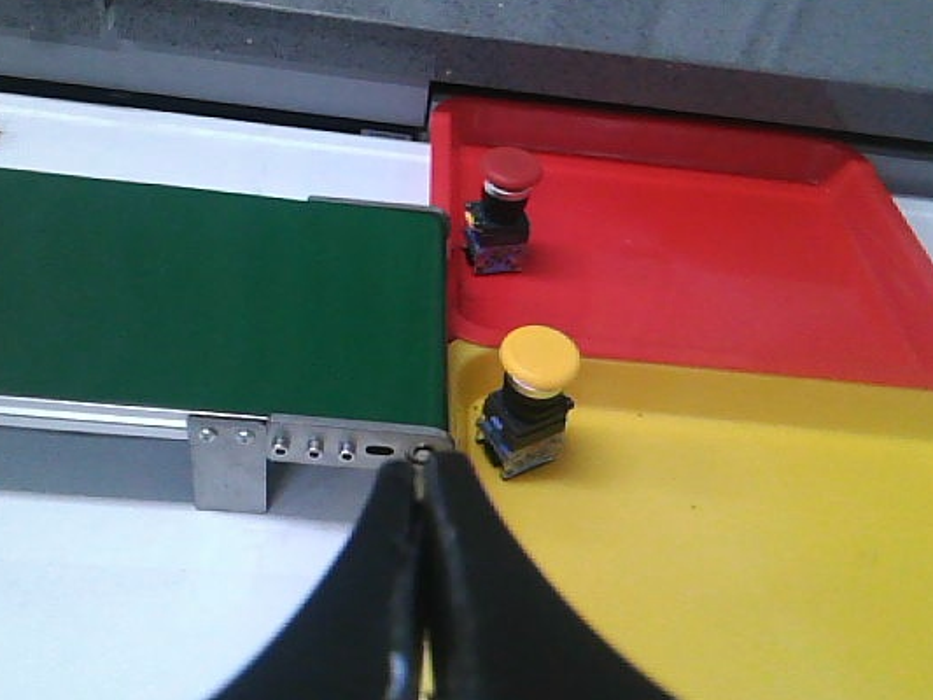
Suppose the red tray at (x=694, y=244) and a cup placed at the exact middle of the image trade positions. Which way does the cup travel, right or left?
Right

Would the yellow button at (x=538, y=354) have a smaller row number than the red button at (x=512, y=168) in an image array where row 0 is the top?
No

